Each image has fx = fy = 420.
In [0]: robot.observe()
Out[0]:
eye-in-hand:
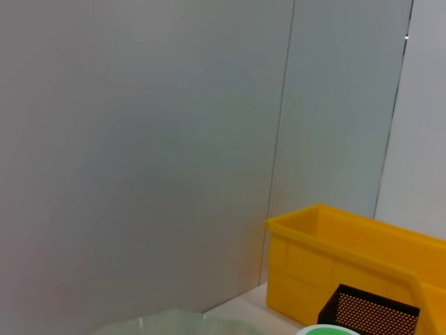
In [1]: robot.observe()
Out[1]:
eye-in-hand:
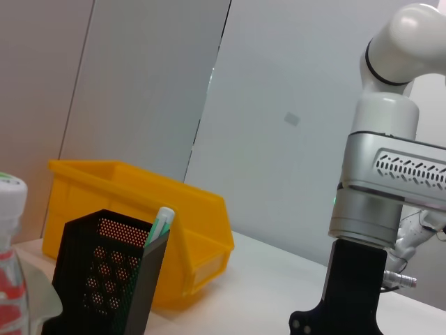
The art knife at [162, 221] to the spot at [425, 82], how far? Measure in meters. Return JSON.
{"result_m": 2.290}

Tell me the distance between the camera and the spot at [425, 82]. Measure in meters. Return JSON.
{"result_m": 2.299}

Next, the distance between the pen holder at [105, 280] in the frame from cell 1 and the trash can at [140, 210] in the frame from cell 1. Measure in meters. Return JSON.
{"result_m": 0.135}

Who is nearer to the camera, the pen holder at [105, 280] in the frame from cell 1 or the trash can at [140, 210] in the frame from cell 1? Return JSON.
{"result": "pen holder"}

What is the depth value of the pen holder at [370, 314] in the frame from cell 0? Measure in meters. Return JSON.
{"result_m": 0.399}

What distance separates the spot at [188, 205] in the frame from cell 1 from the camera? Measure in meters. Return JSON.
{"result_m": 0.593}

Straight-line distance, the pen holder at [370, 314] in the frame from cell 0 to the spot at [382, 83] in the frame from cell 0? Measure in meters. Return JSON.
{"result_m": 0.519}

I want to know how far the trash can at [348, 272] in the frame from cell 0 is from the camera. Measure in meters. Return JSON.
{"result_m": 0.474}

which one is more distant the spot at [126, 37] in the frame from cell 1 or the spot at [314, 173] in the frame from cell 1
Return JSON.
{"result": "spot at [314, 173] in the frame from cell 1"}

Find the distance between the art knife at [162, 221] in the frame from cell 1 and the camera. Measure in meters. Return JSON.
{"result_m": 0.398}

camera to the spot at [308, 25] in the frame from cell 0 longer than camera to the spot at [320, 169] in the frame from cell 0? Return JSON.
{"result": false}

